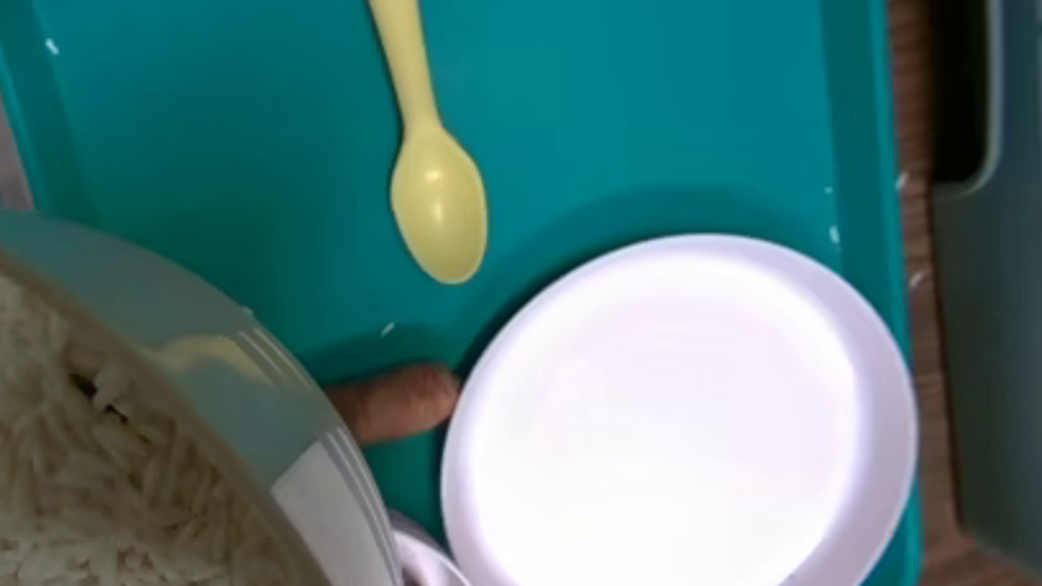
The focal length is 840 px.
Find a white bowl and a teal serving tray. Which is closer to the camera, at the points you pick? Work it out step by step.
White bowl: pixel (677, 467), depth ≈ 33.9 cm
Teal serving tray: pixel (654, 11), depth ≈ 29.6 cm
Comparison: 29.6 < 33.9
Closer to the camera: teal serving tray
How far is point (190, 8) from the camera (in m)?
0.289
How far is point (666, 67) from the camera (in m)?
0.301
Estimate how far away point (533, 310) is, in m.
0.301
